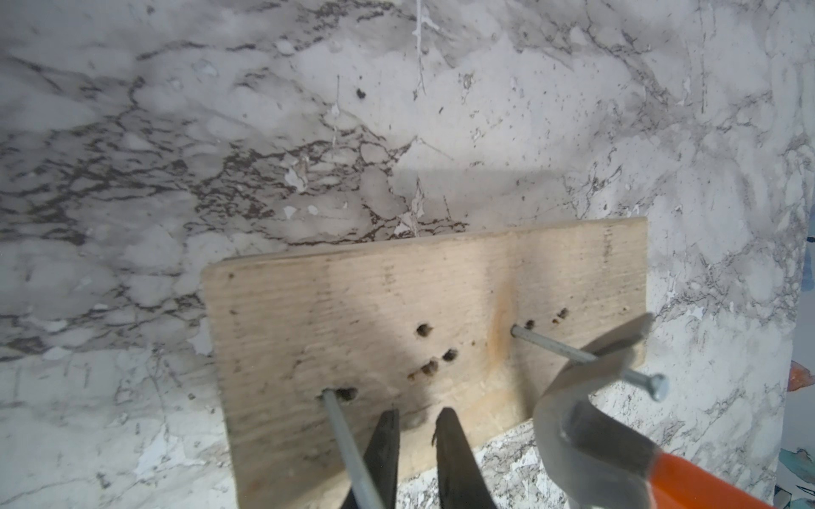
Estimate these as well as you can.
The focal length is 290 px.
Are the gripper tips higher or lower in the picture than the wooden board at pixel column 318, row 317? lower
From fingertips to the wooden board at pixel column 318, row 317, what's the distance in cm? 4.6 cm
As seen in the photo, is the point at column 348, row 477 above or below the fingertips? below
